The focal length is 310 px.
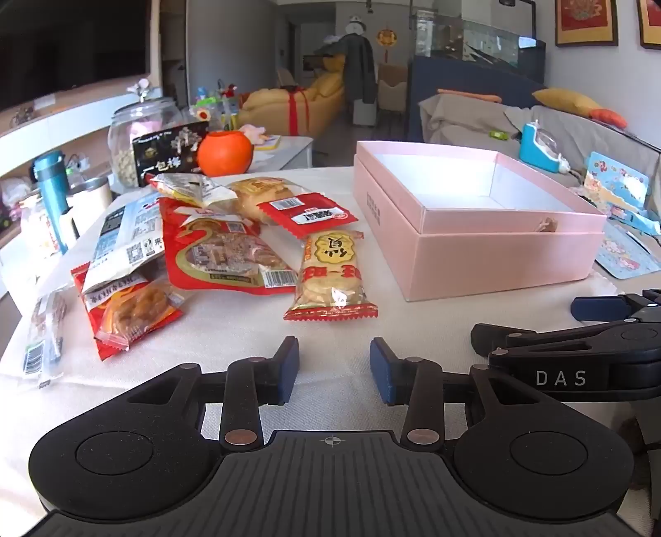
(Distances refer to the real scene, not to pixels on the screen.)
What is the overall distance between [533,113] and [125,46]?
2824 mm

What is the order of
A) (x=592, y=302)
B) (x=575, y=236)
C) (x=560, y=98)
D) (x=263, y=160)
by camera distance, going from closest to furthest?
(x=592, y=302) → (x=575, y=236) → (x=263, y=160) → (x=560, y=98)

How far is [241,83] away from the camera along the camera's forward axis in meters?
3.65

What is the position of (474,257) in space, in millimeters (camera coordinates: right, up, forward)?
(95, 10, 191)

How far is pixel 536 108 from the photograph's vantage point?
52.99 inches

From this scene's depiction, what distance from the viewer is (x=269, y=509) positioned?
1.60 inches

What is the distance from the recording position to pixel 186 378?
0.08 meters

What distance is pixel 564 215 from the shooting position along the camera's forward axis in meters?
0.18

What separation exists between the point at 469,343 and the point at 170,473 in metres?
0.17

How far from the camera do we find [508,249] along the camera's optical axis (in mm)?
190

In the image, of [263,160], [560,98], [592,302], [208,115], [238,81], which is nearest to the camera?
[592,302]

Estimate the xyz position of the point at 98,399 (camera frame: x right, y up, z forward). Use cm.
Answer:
(-13.2, -7.1, 12.6)

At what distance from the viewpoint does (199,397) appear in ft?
0.26

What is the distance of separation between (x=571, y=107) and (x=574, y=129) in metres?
0.13

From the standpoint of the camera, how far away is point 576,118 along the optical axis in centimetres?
99.9

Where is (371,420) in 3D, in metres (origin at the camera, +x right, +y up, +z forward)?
(0.018, -0.069, 0.133)

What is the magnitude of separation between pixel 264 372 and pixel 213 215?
16.9 cm

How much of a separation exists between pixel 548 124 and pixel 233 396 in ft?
6.20

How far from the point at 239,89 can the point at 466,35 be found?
321.8 cm

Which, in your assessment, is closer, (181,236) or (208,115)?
(181,236)

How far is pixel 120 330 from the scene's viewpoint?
5.85 inches

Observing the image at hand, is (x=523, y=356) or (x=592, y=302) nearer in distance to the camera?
(x=523, y=356)

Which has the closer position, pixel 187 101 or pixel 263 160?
pixel 263 160
